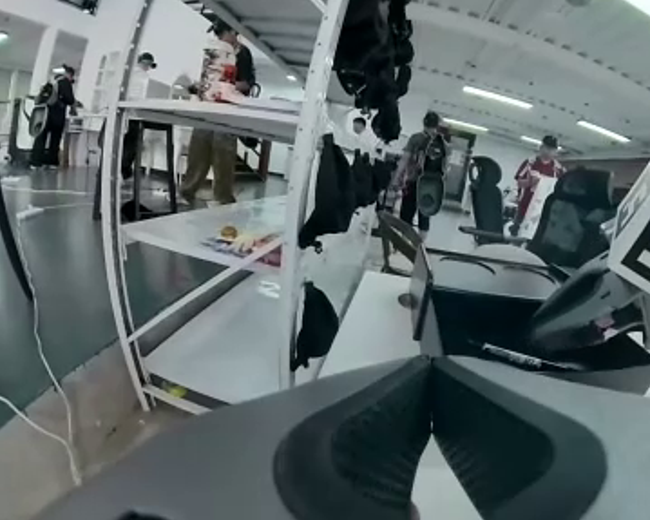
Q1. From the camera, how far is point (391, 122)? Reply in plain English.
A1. The range from the camera to point (391, 122) is 1400 millimeters.

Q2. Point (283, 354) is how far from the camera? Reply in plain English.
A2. From the lens, point (283, 354) is about 698 millimeters away.

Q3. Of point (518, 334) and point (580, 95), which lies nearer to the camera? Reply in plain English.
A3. Of point (518, 334) and point (580, 95), the lower depth value goes to point (518, 334).

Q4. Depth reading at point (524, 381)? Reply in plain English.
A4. The depth of point (524, 381) is 68 millimeters.

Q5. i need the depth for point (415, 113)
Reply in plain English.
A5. Along the camera's viewing axis, point (415, 113) is 4258 millimeters out.

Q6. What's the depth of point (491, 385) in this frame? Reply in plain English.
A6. Looking through the camera, point (491, 385) is about 72 millimeters away.

